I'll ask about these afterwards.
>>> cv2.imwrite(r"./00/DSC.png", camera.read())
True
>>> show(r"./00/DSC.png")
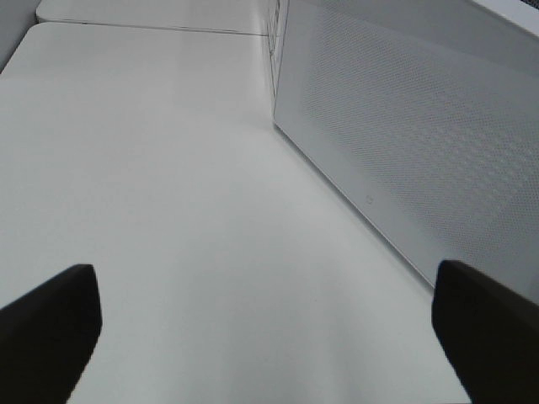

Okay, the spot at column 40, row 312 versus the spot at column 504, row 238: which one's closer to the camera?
It's the spot at column 40, row 312.

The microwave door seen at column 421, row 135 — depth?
Roughly 313 mm.

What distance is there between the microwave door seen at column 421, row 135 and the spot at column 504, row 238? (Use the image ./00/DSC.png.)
It comes to 91 mm.

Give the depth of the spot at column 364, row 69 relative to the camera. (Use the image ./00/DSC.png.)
339 mm, roughly.

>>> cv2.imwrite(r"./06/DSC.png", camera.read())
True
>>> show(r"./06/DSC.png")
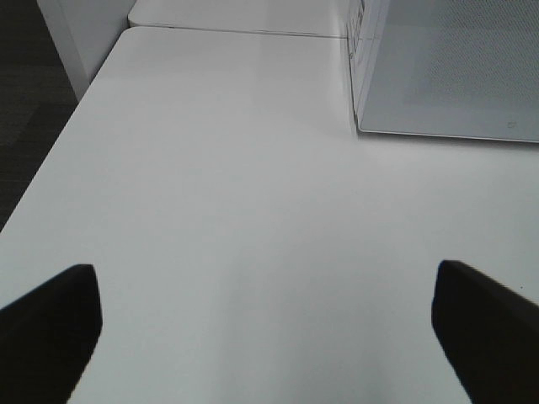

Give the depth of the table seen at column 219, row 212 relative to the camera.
436 mm, roughly.

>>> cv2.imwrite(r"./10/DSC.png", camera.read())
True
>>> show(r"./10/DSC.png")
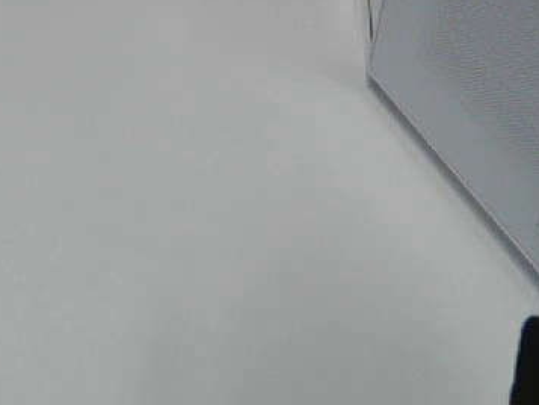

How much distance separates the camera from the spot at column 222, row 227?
I'd estimate 438 mm.

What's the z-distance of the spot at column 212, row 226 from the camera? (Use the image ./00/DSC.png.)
394 mm or so.

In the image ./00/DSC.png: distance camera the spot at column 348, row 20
Roughly 337 mm.

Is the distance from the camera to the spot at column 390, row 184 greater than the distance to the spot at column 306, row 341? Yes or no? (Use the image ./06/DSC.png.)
yes

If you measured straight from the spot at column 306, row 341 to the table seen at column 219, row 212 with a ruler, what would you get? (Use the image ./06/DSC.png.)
The distance is about 158 mm.

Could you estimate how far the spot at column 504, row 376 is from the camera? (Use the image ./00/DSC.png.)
About 91 mm from the camera.

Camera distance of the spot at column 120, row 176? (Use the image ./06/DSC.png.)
Maybe 468 mm.

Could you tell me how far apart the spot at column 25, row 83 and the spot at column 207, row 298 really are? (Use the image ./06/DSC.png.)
Best guess: 1566 mm.

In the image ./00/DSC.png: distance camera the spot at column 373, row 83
It's 336 mm away.

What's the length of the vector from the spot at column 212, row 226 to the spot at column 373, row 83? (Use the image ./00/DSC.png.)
Roughly 192 mm in a straight line.

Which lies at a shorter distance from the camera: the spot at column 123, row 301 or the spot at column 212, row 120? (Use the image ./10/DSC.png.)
The spot at column 123, row 301 is in front.

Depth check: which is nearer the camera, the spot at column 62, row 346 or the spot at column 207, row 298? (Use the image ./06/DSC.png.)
The spot at column 62, row 346 is closer.

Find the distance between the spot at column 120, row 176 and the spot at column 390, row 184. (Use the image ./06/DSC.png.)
roughly 301 mm

